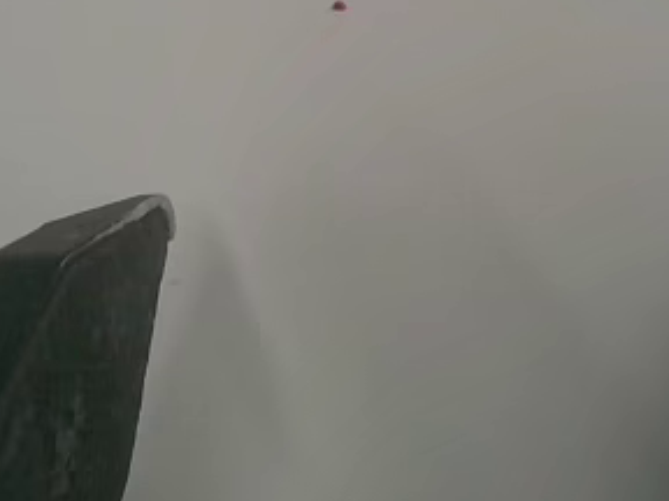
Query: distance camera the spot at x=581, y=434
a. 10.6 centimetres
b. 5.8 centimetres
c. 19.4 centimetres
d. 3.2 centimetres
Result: a
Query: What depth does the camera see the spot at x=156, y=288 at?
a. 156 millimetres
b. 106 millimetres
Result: b
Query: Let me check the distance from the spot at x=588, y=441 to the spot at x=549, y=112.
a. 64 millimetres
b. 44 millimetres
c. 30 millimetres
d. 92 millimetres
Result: b
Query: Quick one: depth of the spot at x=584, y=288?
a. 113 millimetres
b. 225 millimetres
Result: a
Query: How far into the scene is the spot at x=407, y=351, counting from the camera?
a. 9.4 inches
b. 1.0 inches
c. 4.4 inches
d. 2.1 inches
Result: c
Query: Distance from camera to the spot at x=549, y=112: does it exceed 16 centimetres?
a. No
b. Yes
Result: a
